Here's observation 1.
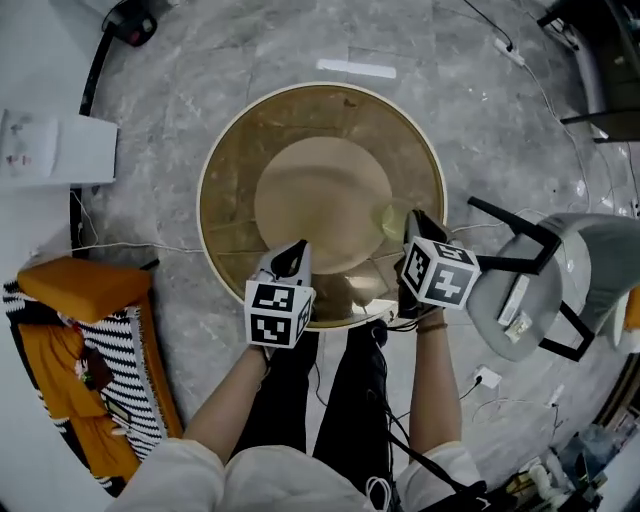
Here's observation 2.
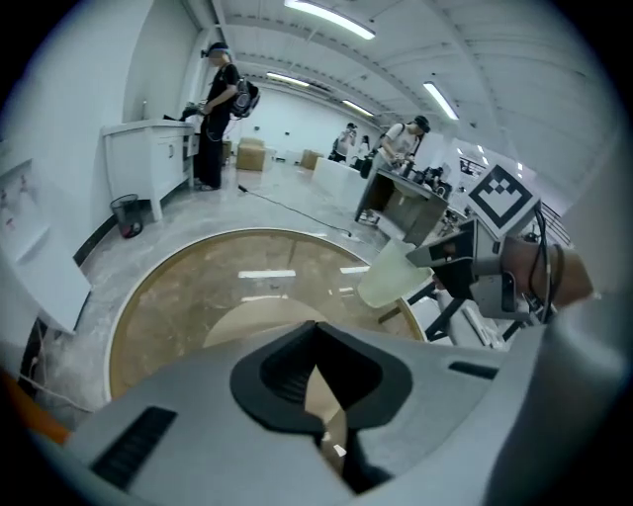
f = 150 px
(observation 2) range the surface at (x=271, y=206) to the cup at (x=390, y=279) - 1.68 metres
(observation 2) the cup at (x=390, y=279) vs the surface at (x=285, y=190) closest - the cup at (x=390, y=279)
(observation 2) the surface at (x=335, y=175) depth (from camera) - 2.76 metres
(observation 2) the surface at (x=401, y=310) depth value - 0.35 metres
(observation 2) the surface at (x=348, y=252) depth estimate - 0.47 metres
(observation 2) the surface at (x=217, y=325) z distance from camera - 0.39 metres
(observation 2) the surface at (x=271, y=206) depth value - 1.67 metres
